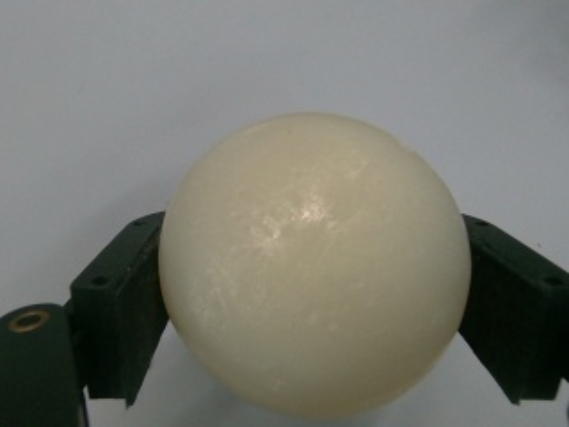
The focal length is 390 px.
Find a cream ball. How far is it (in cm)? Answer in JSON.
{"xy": [313, 249], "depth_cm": 6.9}
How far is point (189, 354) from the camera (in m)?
0.136
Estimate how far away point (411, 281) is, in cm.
6.9
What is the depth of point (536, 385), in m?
0.070
